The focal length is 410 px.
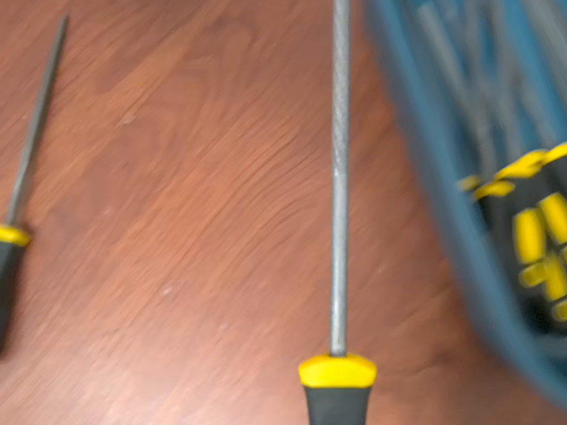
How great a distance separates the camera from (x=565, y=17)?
0.22 m

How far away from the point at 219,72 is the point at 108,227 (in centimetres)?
9.1

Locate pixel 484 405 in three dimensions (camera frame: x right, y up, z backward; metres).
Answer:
(0.097, -0.087, -0.179)

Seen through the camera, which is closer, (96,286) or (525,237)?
(525,237)

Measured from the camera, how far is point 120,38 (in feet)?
0.78

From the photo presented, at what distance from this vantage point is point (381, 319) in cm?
19.3

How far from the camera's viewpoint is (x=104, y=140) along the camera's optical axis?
22.6 centimetres

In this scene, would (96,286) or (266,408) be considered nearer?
(266,408)

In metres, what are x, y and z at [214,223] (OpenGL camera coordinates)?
(-0.033, -0.006, -0.211)

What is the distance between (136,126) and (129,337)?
0.10 m

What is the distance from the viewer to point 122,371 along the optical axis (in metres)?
0.20

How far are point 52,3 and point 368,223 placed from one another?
0.635ft

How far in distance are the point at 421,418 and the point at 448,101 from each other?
0.15 metres

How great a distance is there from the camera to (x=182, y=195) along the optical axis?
21.6 centimetres

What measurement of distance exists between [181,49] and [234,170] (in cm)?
6.6

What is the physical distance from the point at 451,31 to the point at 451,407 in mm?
183

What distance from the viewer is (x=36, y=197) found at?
221 mm

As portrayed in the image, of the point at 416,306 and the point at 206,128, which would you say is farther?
the point at 206,128

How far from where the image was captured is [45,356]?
0.664 feet

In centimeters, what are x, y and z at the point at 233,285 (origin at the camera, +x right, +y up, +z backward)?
(-2.3, -3.4, -20.3)

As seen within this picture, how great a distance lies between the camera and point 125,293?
207mm
